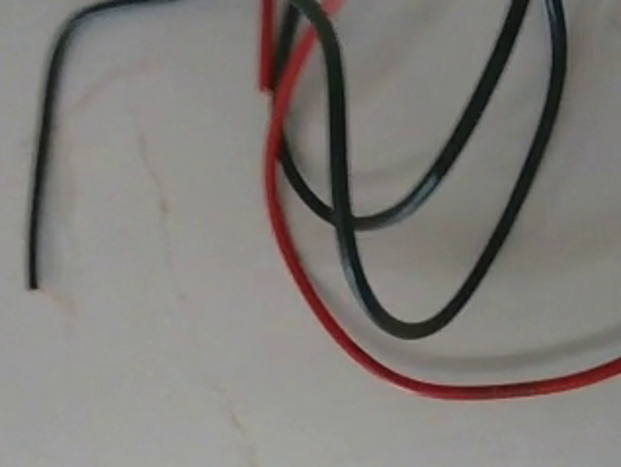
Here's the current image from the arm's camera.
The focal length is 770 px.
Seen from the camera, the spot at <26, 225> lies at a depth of 20.7 centimeters.
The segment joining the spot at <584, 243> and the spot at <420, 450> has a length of 6.2 centimeters.
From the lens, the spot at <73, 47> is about 19.9 centimeters away.
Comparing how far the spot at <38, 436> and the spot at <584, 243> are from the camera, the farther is the spot at <38, 436>.
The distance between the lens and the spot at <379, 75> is 17.6 centimeters.
